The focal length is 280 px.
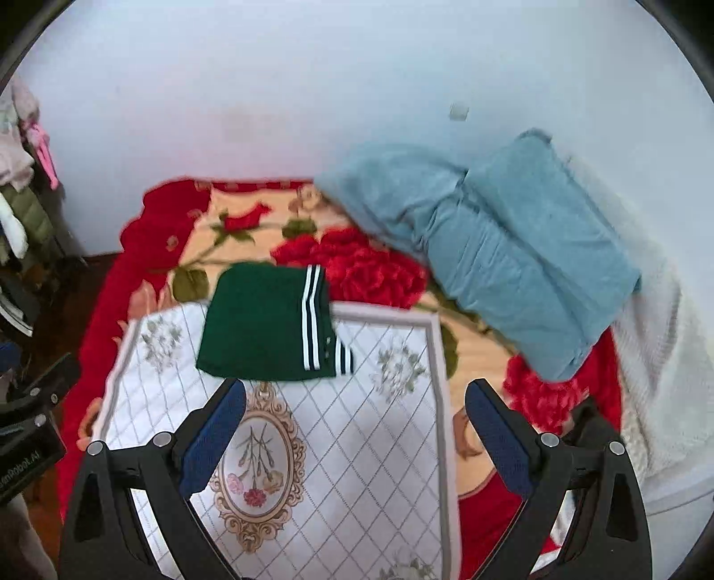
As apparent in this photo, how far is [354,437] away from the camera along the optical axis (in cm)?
57.1

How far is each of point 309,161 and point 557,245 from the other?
1047mm

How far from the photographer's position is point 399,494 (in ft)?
1.624

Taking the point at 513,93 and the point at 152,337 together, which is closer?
the point at 152,337

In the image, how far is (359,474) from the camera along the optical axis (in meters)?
0.516

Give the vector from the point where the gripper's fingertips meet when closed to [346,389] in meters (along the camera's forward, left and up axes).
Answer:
(0.510, 0.037, -0.187)

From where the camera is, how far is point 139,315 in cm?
63.5

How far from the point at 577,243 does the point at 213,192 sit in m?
1.473

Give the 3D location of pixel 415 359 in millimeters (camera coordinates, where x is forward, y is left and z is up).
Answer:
(719, -147, -168)

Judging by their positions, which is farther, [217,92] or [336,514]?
[217,92]

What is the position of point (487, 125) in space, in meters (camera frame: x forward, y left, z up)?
(1.017, -0.605, 0.823)

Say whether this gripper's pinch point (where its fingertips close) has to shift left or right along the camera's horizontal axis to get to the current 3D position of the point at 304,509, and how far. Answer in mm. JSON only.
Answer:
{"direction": "left", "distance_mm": 123}

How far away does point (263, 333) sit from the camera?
25.25 inches

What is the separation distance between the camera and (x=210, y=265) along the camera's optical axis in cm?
80.1

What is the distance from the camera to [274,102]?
2.802 feet

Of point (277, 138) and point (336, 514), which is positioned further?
point (277, 138)

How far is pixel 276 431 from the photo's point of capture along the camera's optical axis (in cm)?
55.0

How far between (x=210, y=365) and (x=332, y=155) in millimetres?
972

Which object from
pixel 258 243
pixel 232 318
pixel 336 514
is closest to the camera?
pixel 336 514

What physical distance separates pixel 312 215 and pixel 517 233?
29.37 inches

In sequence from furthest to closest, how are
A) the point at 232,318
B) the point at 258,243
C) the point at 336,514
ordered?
the point at 258,243, the point at 232,318, the point at 336,514

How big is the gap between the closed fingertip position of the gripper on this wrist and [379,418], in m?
0.540

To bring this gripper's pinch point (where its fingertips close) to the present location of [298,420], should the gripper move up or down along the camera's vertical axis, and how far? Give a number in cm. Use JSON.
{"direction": "down", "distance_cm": 24.7}

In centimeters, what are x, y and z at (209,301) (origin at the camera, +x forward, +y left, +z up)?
(71.8, 44.5, -1.3)

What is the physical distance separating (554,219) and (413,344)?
649 millimetres

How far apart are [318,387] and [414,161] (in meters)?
0.758

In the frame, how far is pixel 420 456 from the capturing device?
22.08 inches
